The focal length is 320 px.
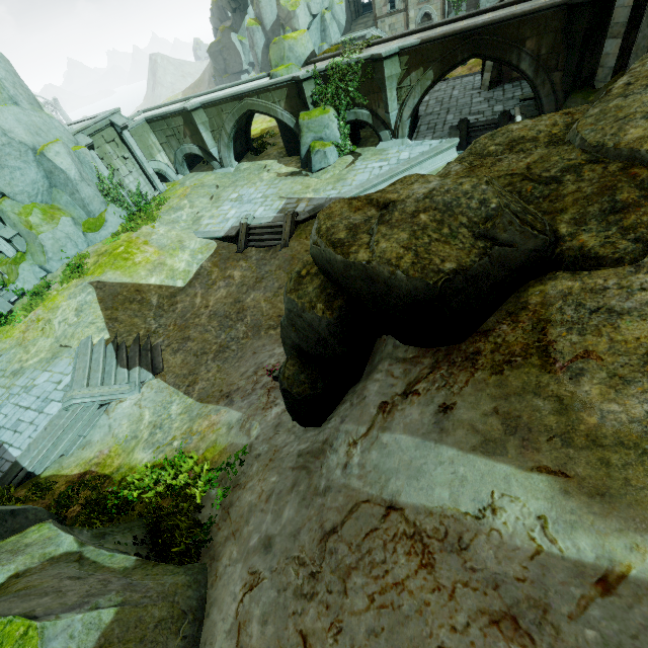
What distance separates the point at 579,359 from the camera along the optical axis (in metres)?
3.14

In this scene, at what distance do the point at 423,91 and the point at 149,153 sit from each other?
21654 mm

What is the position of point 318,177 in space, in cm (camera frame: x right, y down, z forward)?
(-36, -956, 2117)

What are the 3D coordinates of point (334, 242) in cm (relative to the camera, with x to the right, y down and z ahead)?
(15, -112, 445)

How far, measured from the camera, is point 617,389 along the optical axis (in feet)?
9.35

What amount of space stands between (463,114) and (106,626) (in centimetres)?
2794

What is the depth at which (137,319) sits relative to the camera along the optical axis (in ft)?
54.1

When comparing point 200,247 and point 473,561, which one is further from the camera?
point 200,247

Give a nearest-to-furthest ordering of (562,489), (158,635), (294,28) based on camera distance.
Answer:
(562,489) → (158,635) → (294,28)

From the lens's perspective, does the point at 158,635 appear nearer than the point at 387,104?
Yes

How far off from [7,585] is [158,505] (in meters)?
3.98

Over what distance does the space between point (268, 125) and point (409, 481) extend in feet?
123

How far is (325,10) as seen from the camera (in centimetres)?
4262

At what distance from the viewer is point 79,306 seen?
16844 mm

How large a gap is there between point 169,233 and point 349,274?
19689 millimetres

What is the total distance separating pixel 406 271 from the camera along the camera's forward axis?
359cm

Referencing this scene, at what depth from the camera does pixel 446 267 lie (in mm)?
3553

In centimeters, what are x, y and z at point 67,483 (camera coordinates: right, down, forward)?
(-845, 525, 1066)

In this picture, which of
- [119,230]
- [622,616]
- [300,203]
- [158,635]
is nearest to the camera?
[622,616]

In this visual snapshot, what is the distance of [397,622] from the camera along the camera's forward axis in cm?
286

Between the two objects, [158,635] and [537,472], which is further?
[158,635]

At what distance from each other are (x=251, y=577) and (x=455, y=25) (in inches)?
1028

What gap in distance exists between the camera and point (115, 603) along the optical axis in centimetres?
429
